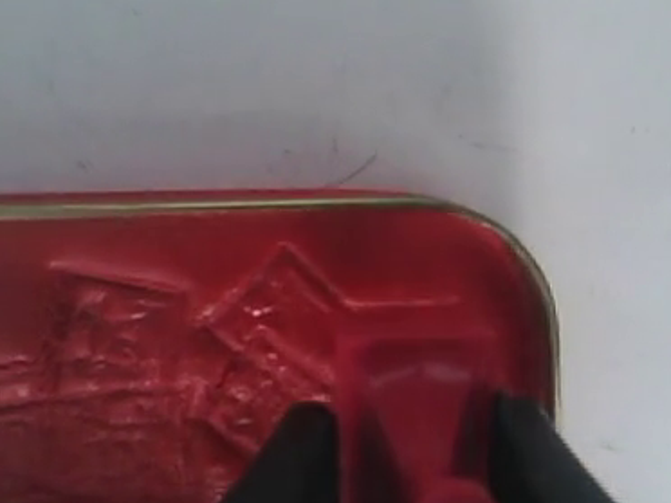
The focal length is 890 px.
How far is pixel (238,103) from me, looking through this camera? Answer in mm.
About 155 mm.

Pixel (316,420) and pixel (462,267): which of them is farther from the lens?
Pixel (462,267).

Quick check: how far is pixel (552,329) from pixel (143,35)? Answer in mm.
About 89 mm.

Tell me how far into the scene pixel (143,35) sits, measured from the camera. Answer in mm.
About 153 mm.

